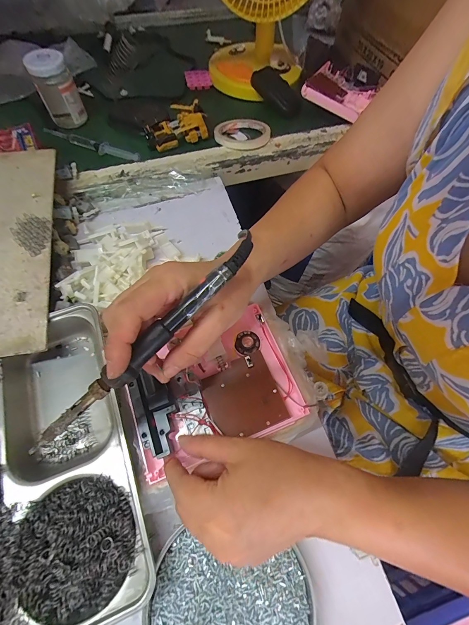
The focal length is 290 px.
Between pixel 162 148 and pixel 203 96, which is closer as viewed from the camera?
pixel 162 148

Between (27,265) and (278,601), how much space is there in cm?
41.8

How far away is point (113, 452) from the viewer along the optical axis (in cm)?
26.6

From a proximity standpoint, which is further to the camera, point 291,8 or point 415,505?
point 291,8

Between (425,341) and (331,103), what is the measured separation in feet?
1.706

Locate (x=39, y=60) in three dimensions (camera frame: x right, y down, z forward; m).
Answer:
(-0.315, -0.408, 0.461)

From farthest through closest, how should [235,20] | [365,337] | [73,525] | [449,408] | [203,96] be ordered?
[235,20] → [203,96] → [365,337] → [449,408] → [73,525]

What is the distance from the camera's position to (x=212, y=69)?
599 mm

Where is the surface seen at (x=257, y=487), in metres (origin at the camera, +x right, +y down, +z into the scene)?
(0.015, 0.118, 0.193)

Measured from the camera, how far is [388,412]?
371mm

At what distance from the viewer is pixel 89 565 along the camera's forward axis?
223 millimetres

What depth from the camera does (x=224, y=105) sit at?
1.887 ft

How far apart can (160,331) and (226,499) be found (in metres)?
0.120

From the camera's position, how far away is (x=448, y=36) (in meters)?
0.209

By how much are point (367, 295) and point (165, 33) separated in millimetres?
826

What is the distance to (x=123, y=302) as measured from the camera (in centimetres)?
18.6

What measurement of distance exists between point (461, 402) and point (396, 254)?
0.438 feet

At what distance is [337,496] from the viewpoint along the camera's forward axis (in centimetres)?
19.8

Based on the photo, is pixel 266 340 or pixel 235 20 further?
pixel 235 20

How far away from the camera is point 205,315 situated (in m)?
0.218

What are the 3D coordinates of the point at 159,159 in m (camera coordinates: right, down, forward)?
(-0.125, -0.257, 0.479)

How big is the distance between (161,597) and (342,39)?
0.968 m

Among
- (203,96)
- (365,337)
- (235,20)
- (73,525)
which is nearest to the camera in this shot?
(73,525)
